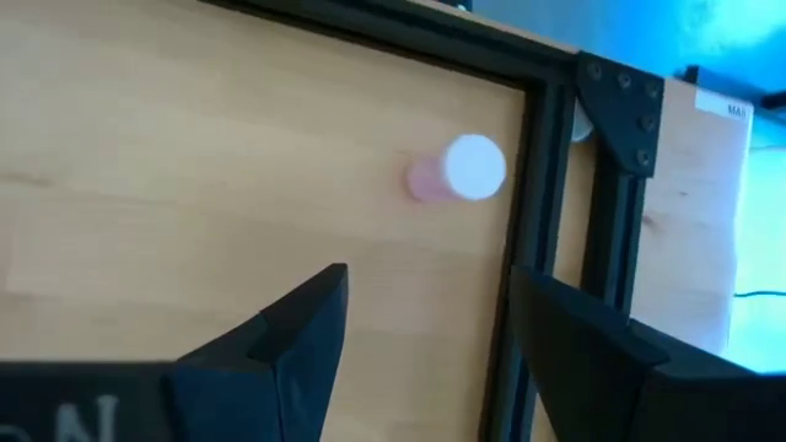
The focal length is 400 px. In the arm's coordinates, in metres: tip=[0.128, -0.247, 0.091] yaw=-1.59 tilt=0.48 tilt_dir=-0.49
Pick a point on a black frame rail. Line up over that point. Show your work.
Black frame rail: at (529, 246)
Spot straight below the gripper: (363, 268)
Error right in the picture ≈ 0.094 m
Error up in the picture ≈ 0.012 m
Picture right, in the arm's axes = (cos(yaw), sin(yaw)) = (cos(-1.59), sin(-1.59)) = (-0.019, -1.000)
Picture up, in the arm's axes = (-sin(yaw), cos(yaw)) = (1.000, -0.019)
Move = error right × picture right + error up × picture up = 0.094 × (-0.019, -1.000) + 0.012 × (1.000, -0.019) = (0.010, -0.094) m
Target = tip + move = (0.128, -0.247) + (0.010, -0.094) = (0.138, -0.341) m
Length of the move = √(0.010² + (-0.094)²) = 0.095 m
Lined up already (within 0.02 m)? 0.095 ≥ 0.02, so no
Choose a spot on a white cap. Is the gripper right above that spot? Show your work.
White cap: at (457, 171)
Spot straight below the gripper: (363, 268)
Error right in the picture ≈ 0.028 m
Error up in the picture ≈ 0.043 m
Picture right, in the arm's axes = (cos(yaw), sin(yaw)) = (cos(-1.59), sin(-1.59)) = (-0.019, -1.000)
Picture up, in the arm's axes = (-sin(yaw), cos(yaw)) = (1.000, -0.019)
Move = error right × picture right + error up × picture up = 0.028 × (-0.019, -1.000) + 0.043 × (1.000, -0.019) = (0.042, -0.029) m
Target = tip + move = (0.128, -0.247) + (0.042, -0.029) = (0.170, -0.276) m
Length of the move = √(0.042² + (-0.029)²) = 0.051 m
Lined up (within 0.02 m)? 0.051 ≥ 0.02, so no
